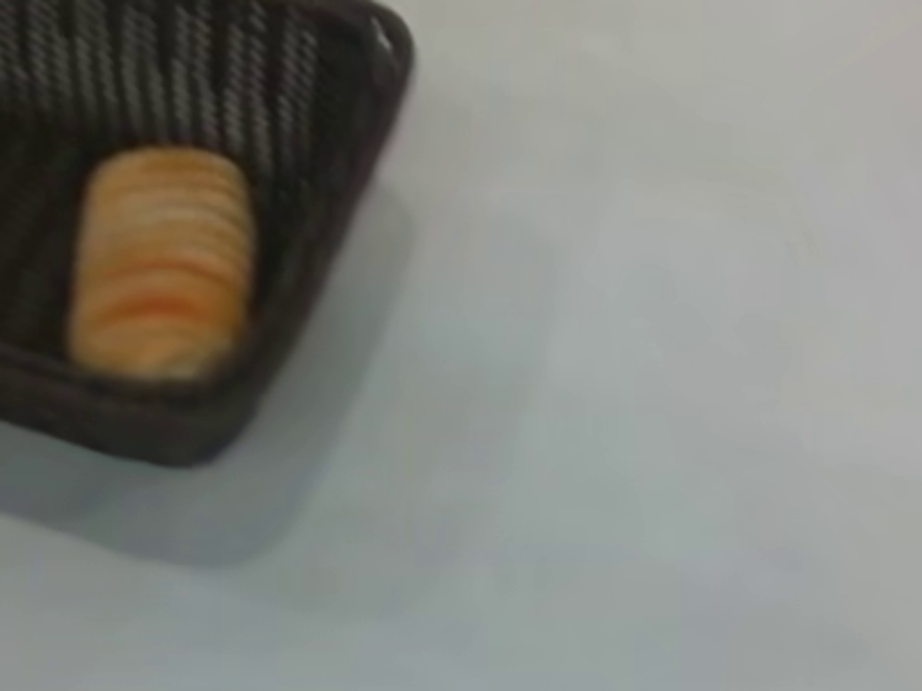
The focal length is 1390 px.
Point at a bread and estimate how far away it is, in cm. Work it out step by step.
Position in the image: (165, 259)
Edge pixels: (74, 255), (251, 273)
Span in the image = √((251 - 74)² + (273 - 255)²) = 178 px
True span ≈ 6.5 cm
Depth = focal length × true span / span in the image = 1390 × 6.5 / 178 = 50.8 cm
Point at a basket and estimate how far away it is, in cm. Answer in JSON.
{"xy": [344, 129], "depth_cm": 50.4}
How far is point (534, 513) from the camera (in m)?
0.515
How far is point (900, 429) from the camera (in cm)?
53.2
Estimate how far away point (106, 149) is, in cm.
58.6
